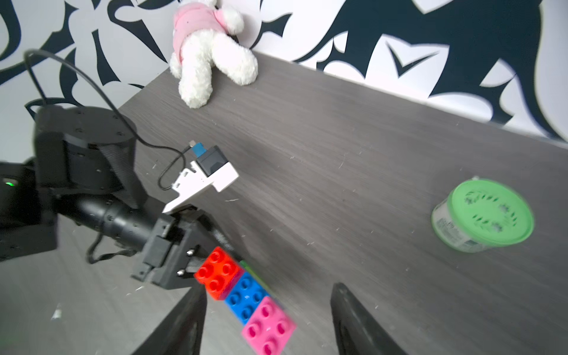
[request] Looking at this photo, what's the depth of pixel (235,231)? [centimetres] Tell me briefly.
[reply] The distance from the camera to pixel (235,231) is 30.3 cm.
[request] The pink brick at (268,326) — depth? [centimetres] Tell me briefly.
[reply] The range from the camera to the pink brick at (268,326) is 15.4 cm.
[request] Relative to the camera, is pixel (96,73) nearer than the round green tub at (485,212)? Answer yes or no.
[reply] no
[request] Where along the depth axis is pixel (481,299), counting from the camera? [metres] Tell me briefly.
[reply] Measured from the camera, pixel (481,299) is 0.217 m away.
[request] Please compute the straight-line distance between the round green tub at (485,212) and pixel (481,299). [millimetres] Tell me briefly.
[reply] The distance separating the round green tub at (485,212) and pixel (481,299) is roughly 90 mm.
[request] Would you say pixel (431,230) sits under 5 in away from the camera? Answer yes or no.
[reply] no
